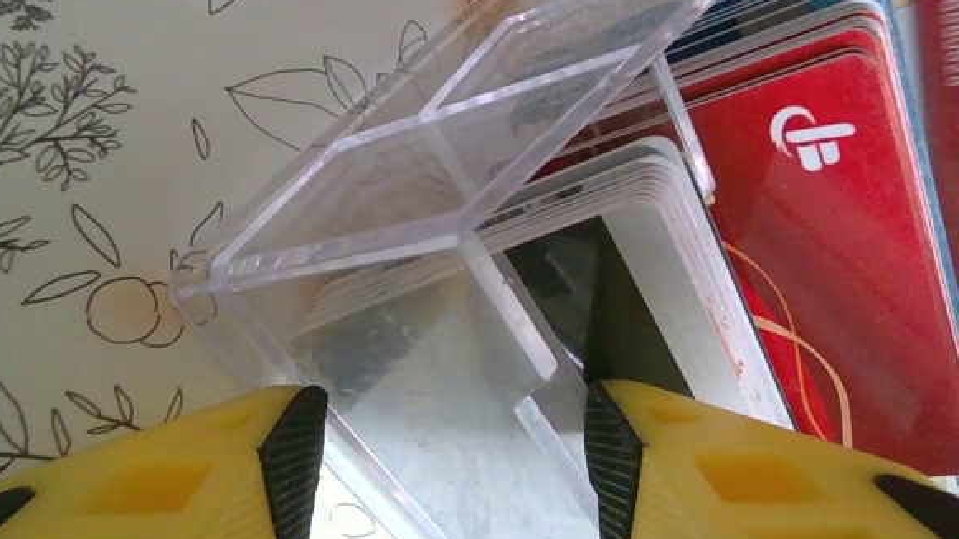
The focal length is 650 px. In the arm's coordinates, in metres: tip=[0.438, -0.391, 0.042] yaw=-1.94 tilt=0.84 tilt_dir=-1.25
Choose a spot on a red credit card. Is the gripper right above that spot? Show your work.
Red credit card: at (935, 0)
Going straight down, the gripper lands at: (448, 414)
Gap right in the picture ≈ 0.051 m
Gap up in the picture ≈ 0.059 m
Picture right, in the arm's axes = (cos(yaw), sin(yaw)) = (cos(-1.94), sin(-1.94)) = (-0.361, -0.933)
Picture up, in the arm's axes = (-sin(yaw), cos(yaw)) = (0.933, -0.361)
Move = gap right · picture right + gap up · picture up = 0.051 · (-0.361, -0.933) + 0.059 · (0.933, -0.361) = (0.037, -0.069) m
Target = tip + move = (0.438, -0.391) + (0.037, -0.069) = (0.475, -0.460) m
Distance to move = √(0.037² + (-0.069)²) = 0.078 m
Lined up (within 0.02 m)? 0.078 ≥ 0.02, so no
